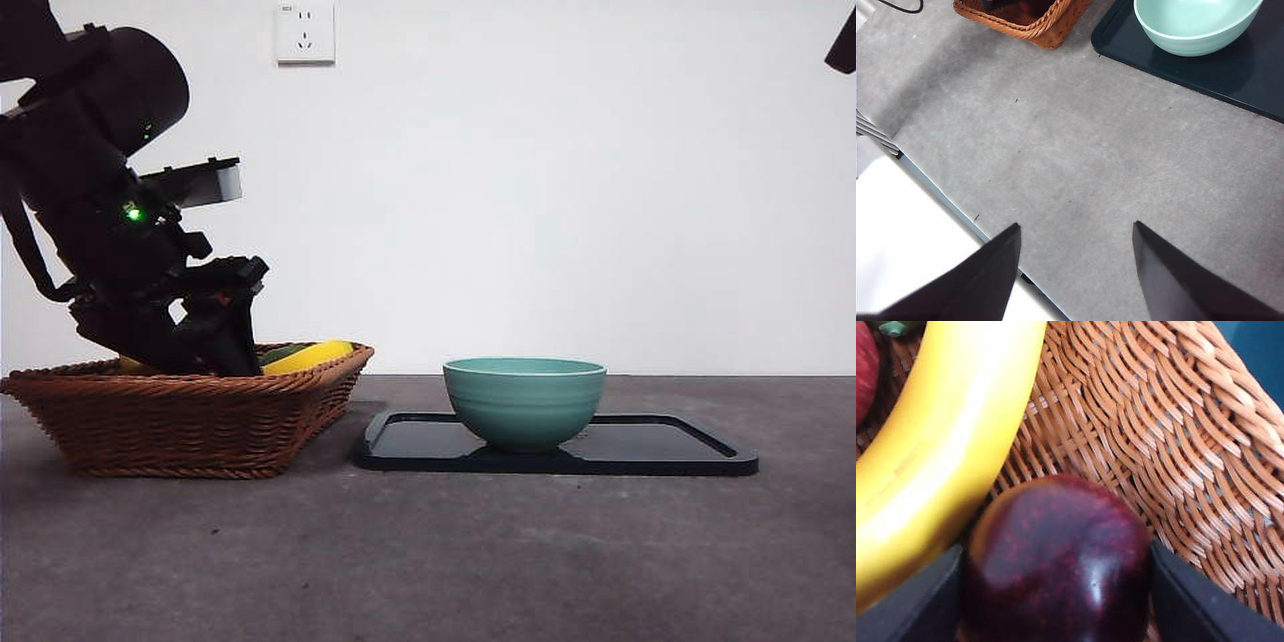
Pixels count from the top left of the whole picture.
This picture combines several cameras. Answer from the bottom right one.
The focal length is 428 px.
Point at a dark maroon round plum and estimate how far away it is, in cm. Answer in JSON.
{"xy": [1055, 580], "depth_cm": 9.8}
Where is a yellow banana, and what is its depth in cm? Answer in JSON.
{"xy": [938, 434], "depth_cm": 12.9}
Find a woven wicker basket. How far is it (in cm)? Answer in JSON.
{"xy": [1202, 442], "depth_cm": 14.3}
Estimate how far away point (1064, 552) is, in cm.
10.0
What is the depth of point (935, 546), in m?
0.13
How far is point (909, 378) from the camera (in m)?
0.15
